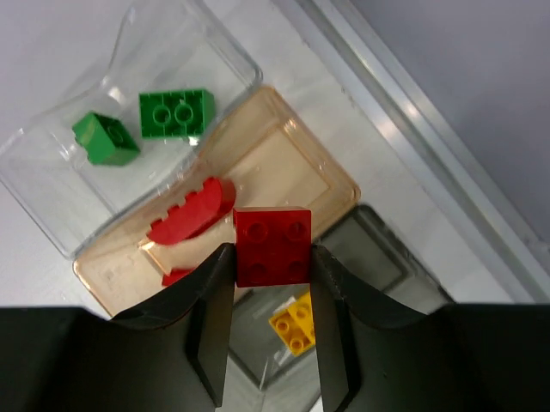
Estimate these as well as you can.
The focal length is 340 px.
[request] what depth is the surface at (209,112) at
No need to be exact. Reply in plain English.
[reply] Approximately 23 cm.
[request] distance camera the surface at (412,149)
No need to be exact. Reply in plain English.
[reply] Roughly 24 cm from the viewpoint.
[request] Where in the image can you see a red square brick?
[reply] (272,245)
